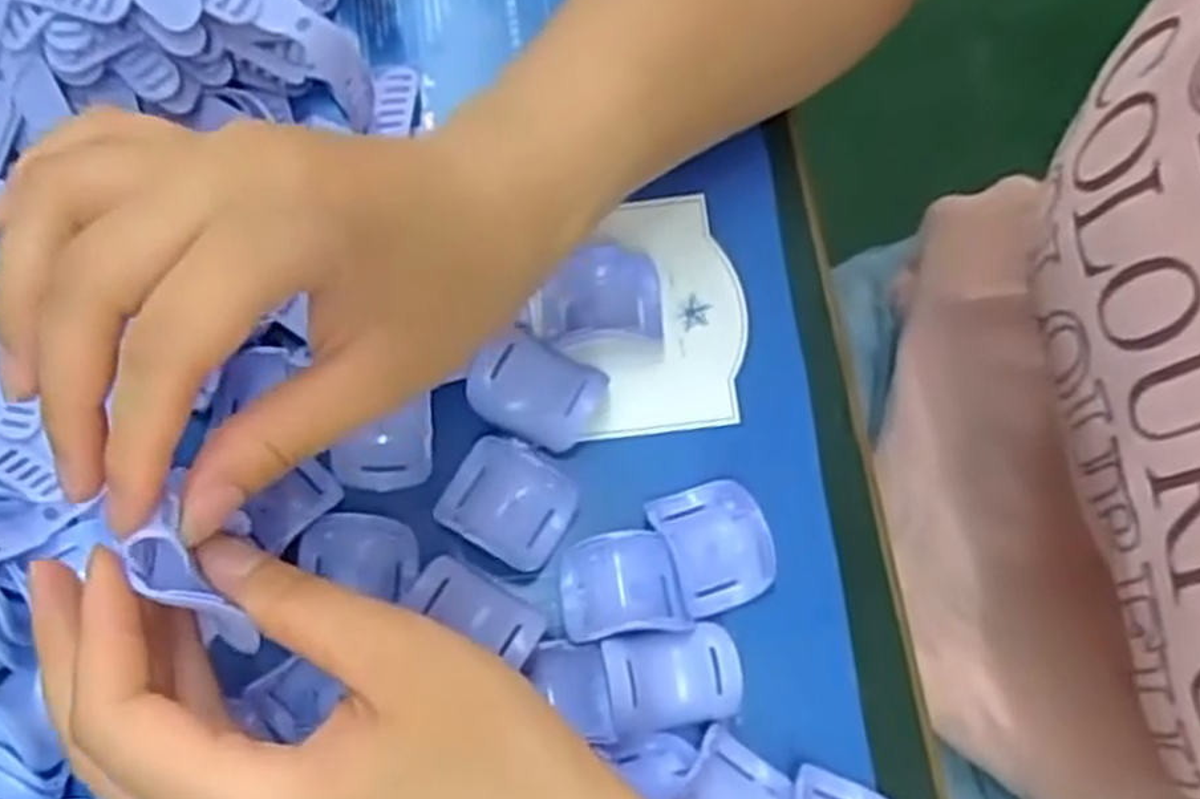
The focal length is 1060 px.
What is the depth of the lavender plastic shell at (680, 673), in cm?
30.8
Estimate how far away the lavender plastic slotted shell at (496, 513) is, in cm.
32.9
